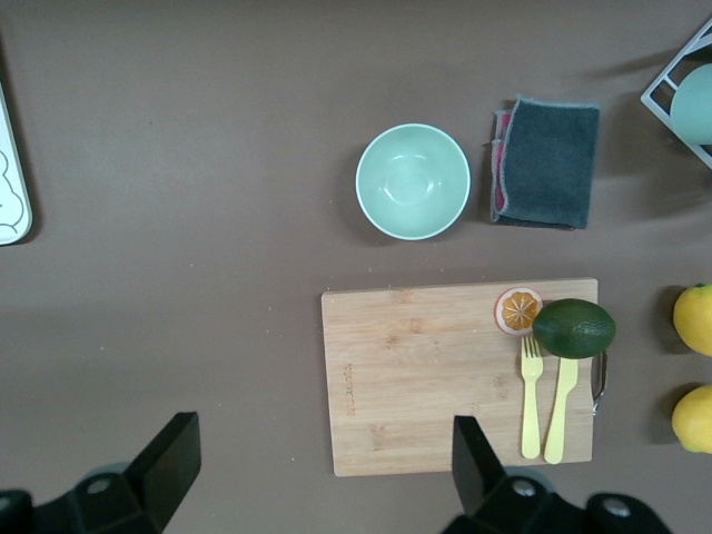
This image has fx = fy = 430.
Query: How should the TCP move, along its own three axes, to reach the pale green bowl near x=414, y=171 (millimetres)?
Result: In the tool frame, the offset from the fingertips to the pale green bowl near x=414, y=171 is 77 mm right, 131 mm up and 340 mm forward.
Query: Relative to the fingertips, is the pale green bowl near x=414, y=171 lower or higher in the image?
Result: In the image, the pale green bowl near x=414, y=171 appears higher than the fingertips.
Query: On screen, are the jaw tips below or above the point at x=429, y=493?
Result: The jaw tips appear above the point at x=429, y=493 in the image.
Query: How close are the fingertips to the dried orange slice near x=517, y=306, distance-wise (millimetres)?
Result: About 395 mm from the dried orange slice near x=517, y=306.
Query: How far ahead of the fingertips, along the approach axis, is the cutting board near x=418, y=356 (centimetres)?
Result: About 34.6 cm, forward only.
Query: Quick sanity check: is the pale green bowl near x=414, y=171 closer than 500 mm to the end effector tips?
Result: Yes
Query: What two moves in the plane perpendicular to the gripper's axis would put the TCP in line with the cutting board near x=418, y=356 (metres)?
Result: The alignment correction needed for the cutting board near x=418, y=356 in gripper coordinates is 0.086 m right and 0.087 m down.
